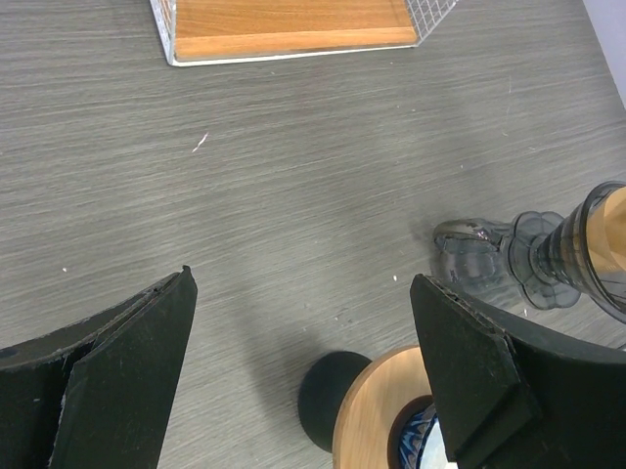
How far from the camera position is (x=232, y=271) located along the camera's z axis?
0.351 m

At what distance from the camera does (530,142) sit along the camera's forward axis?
52.4cm

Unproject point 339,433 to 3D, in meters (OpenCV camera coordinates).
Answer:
(0.015, 0.111, 0.216)

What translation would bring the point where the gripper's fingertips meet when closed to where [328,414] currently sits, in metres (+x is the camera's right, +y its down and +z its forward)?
(0.015, 0.133, 0.174)

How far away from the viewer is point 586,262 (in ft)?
0.900

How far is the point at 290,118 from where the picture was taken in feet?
1.317

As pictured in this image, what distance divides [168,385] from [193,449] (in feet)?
0.791

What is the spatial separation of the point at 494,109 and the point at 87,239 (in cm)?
50.1

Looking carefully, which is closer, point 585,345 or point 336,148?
point 585,345

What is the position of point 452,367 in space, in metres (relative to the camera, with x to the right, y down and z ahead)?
(0.039, 0.037, 0.108)

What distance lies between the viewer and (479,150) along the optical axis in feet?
1.596

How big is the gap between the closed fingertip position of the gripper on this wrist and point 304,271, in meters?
0.227

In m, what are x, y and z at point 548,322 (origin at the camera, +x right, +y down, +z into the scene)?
(0.291, 0.108, 0.473)

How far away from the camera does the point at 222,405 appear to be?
0.327 meters

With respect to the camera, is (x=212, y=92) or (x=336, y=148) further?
(x=336, y=148)

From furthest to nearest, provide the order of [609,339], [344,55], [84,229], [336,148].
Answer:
[609,339] → [344,55] → [336,148] → [84,229]

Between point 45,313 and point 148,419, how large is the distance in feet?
0.831

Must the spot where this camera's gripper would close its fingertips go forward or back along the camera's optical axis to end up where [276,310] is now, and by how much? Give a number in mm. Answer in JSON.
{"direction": "forward", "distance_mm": 209}

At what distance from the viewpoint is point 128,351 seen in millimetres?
92

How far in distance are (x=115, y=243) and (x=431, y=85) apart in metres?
0.402

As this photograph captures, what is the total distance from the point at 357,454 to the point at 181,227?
233mm

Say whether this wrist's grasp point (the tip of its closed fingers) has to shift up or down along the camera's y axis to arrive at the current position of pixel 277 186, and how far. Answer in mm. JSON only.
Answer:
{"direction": "up", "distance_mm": 68}

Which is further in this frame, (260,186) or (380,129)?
(380,129)

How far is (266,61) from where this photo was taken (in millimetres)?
404

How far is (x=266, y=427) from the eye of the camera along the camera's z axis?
0.336m

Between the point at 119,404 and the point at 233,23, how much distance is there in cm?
39.3

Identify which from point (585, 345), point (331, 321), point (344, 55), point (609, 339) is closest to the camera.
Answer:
point (585, 345)
